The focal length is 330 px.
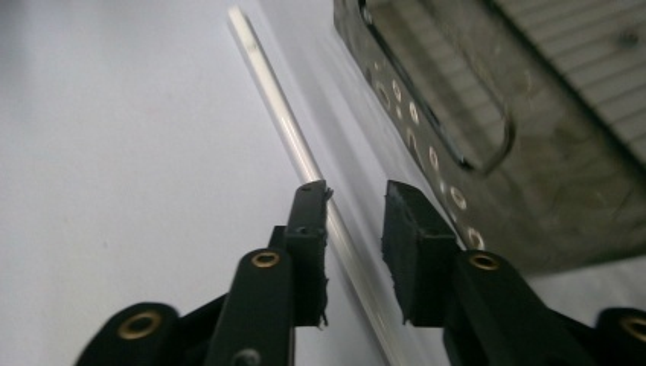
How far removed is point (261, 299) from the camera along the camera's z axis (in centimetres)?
5.9

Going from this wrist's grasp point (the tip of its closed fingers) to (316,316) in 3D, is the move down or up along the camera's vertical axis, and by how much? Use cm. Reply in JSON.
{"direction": "down", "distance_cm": 2.2}

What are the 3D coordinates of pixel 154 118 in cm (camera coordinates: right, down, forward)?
(-7.9, -3.1, 15.5)

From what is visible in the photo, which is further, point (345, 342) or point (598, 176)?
point (345, 342)

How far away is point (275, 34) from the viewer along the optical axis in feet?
0.561

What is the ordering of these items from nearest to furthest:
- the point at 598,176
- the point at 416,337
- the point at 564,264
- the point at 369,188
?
the point at 598,176 < the point at 564,264 < the point at 416,337 < the point at 369,188

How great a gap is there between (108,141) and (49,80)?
0.179ft

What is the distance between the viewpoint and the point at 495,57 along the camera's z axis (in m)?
0.074

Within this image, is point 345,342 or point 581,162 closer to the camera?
point 581,162

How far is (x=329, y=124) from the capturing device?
0.489ft

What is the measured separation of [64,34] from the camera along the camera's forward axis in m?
0.179

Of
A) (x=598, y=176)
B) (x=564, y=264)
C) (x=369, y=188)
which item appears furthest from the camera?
(x=369, y=188)

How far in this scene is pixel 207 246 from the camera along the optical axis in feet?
0.431

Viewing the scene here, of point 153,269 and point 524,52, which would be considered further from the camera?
point 153,269

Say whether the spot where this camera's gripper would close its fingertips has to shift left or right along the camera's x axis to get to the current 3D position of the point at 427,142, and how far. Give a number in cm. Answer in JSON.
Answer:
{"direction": "right", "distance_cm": 3.0}

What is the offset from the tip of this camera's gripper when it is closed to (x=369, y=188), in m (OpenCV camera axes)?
(0.011, -0.006, 0.024)

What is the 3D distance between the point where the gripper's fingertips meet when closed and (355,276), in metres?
0.029

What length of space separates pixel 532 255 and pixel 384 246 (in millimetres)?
41

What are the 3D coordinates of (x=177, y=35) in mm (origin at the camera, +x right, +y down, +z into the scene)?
(-77, -79, 174)

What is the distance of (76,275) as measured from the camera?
0.130 meters

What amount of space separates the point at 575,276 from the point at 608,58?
112 millimetres

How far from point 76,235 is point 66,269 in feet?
0.045

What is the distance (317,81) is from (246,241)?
0.082 metres

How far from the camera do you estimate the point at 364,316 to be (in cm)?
11.9

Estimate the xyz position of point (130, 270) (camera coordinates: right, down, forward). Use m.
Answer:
(-0.075, 0.034, 0.129)

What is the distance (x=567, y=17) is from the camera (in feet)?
0.558
